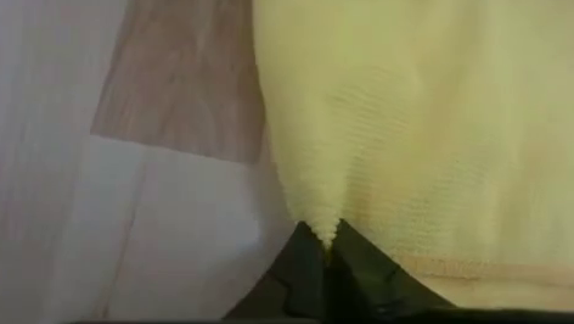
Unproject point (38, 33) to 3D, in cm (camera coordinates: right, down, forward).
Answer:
(-6.7, -3.4, 10.4)

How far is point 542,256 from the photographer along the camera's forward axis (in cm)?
12.4

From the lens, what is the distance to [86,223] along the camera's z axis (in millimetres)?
97

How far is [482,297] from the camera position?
11.9cm

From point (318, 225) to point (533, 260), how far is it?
0.073 meters

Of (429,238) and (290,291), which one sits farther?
(429,238)

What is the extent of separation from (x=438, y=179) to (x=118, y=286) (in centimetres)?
9.3

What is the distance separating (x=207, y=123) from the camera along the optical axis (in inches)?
4.42

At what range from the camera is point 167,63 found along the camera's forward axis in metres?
0.113

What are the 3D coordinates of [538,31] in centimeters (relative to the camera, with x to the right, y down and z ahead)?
(8.9, -4.6, 14.3)

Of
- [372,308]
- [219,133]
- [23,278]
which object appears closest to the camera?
[372,308]

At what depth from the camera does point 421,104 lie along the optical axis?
124 millimetres

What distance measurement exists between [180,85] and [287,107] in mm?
31

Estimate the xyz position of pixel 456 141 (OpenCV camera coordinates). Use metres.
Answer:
(0.052, -0.006, 0.123)

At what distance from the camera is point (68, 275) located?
92mm

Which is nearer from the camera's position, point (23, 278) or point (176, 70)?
point (23, 278)

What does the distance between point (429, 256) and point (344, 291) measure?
4.9 cm

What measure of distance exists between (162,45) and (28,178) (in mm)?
50

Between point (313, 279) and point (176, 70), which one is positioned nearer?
point (313, 279)

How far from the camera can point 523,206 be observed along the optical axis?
12.6 centimetres

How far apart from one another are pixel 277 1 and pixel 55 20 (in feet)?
0.205

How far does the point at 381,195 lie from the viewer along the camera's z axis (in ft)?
0.369

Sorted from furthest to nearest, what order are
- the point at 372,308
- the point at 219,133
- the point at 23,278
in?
the point at 219,133, the point at 23,278, the point at 372,308
